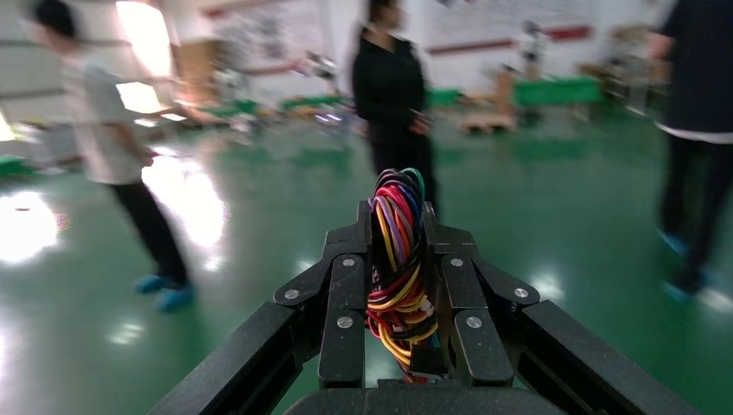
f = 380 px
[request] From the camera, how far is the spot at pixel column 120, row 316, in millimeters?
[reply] 1953 mm
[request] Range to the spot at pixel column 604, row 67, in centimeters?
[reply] 493.7 cm
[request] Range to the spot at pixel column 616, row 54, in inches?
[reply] 190.9 in
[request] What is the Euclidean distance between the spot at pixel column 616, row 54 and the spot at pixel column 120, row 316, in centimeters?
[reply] 595.9 cm
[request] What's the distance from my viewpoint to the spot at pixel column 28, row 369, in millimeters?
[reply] 1654 mm
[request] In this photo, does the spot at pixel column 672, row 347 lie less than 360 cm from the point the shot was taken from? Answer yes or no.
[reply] yes
